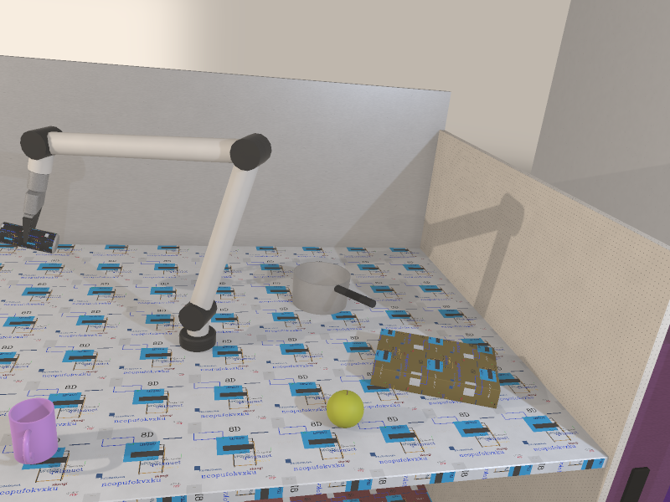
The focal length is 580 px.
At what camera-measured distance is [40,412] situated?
108.1 centimetres

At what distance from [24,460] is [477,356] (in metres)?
1.005

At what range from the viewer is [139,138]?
129.2 centimetres

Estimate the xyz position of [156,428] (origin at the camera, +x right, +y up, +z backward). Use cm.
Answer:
(-35.9, -35.8, -115.8)

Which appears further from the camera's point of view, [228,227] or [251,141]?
[228,227]

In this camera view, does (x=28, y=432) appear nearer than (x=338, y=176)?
Yes

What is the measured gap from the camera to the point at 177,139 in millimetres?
1272

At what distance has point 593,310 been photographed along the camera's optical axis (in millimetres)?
1268

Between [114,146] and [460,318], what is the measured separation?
3.511 feet

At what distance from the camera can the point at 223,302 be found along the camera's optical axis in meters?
1.678

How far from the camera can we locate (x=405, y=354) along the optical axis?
4.650ft

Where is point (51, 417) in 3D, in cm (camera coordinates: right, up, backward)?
(-51.1, -30.0, -103.9)

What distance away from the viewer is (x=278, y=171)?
200.9 centimetres

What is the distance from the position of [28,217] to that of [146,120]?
58.0 centimetres

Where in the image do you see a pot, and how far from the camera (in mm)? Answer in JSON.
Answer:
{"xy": [323, 294], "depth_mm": 1642}

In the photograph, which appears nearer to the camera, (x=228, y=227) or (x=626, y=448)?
(x=228, y=227)

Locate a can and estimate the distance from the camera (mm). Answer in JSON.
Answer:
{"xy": [33, 238], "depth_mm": 1446}

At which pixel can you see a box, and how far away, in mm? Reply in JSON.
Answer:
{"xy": [436, 368], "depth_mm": 1372}

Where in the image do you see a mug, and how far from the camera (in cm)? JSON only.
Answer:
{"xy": [33, 435], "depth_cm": 101.9}

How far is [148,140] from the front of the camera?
50.53 inches

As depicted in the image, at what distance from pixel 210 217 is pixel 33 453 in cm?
110.5
